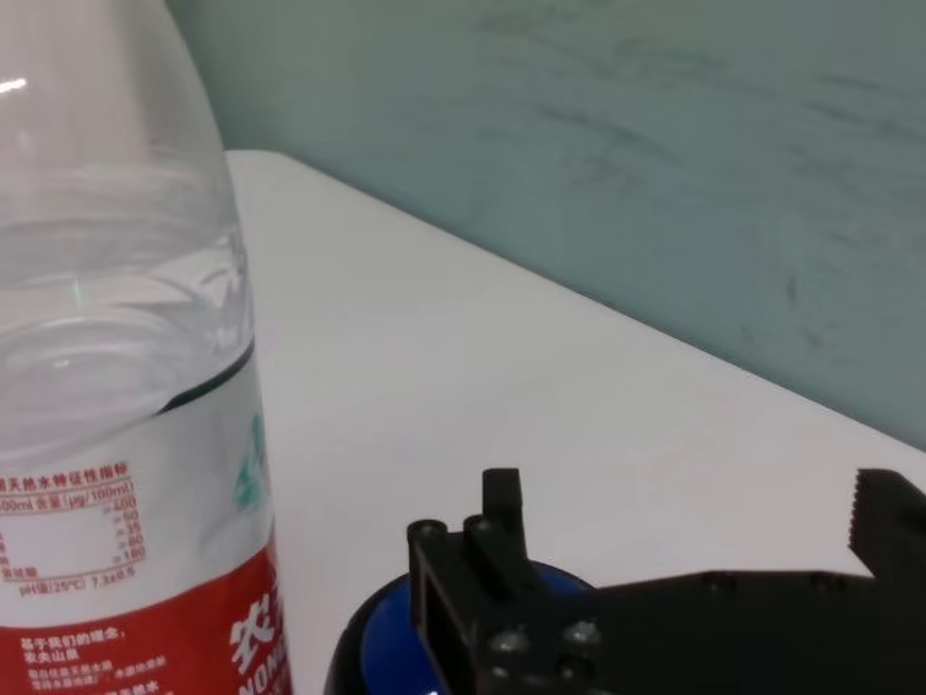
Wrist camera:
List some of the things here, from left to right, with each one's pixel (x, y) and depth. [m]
clear plastic water bottle: [136, 546]; 0.146 m
blue and black round object: [379, 652]; 0.217 m

